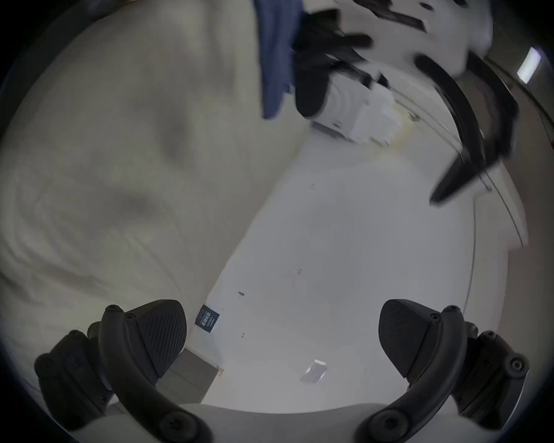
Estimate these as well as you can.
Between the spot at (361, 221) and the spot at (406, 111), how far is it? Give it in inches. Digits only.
58.3
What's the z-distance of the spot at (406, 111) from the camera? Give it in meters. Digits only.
1.373
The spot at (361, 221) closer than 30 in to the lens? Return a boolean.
False
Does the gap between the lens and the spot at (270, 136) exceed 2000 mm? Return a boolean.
False
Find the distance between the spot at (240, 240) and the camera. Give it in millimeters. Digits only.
1174
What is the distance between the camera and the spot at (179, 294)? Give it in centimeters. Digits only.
61.7
